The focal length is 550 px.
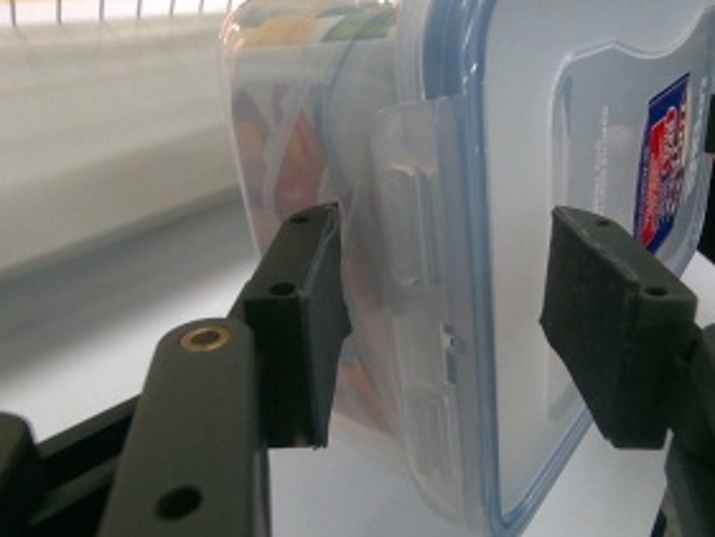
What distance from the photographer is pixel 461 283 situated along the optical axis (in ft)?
0.35

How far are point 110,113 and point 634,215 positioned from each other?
0.919 feet

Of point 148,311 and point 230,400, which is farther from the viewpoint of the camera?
point 148,311

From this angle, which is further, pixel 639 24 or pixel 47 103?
pixel 47 103

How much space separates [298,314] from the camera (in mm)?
81

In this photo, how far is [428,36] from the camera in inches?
3.64

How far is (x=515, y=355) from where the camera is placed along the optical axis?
0.13 metres

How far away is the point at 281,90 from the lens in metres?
0.13

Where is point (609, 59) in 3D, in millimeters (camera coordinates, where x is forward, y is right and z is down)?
(152, 72, -60)

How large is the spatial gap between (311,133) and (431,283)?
0.04 m

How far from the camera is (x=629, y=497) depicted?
1.023 ft

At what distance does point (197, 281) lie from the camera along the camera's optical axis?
0.963 ft

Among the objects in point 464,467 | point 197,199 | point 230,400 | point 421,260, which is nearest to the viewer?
point 230,400

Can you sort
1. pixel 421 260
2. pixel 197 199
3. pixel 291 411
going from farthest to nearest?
pixel 197 199 → pixel 421 260 → pixel 291 411

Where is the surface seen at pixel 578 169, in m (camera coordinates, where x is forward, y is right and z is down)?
(0.151, 0.063, -0.028)

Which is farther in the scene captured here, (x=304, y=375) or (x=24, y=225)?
(x=24, y=225)

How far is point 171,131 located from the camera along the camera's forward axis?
332mm

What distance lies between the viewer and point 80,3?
0.38 m

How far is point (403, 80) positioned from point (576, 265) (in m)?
0.04

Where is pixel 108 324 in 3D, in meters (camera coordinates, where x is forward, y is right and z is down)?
(0.263, -0.113, 0.025)

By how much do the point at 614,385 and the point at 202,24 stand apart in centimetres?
40.9

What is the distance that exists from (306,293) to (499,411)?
0.07 meters

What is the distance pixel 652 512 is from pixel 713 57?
254 millimetres
